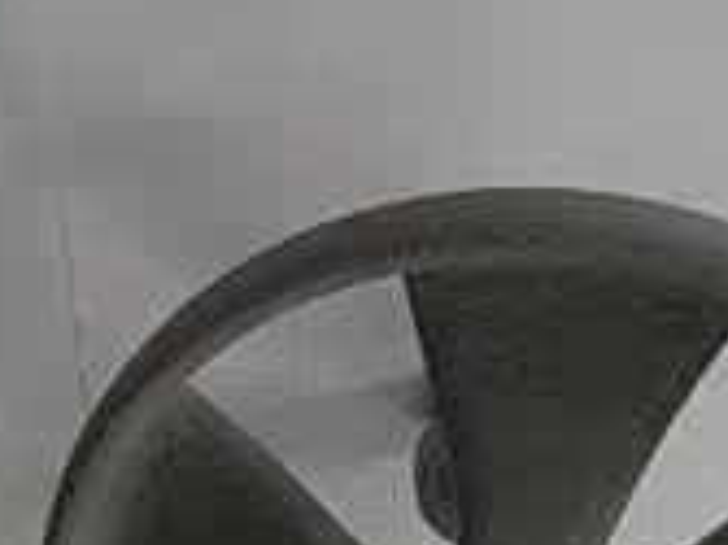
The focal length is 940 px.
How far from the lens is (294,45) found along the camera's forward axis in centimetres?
41.3

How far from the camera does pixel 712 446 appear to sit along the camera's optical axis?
0.498m

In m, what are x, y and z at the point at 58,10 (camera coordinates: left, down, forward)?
(0.131, -0.112, 0.400)

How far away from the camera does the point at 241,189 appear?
43.4 cm

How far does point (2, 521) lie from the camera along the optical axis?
1.609 feet

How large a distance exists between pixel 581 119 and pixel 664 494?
8.12 inches

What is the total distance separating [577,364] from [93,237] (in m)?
0.271

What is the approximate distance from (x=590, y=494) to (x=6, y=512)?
357 mm

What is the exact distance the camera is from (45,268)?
0.440 m

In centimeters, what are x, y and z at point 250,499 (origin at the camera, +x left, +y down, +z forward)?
(3.5, 6.9, 28.1)

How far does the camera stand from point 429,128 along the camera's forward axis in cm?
43.0

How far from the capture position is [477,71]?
1.387 ft

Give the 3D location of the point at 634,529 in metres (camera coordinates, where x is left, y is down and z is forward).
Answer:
(-0.142, 0.138, 0.515)

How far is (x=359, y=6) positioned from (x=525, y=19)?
0.069 m

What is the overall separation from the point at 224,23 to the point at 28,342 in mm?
182

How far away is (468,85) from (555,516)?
22.5cm

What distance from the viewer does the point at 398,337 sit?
46.6 cm

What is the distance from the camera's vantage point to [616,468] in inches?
9.79
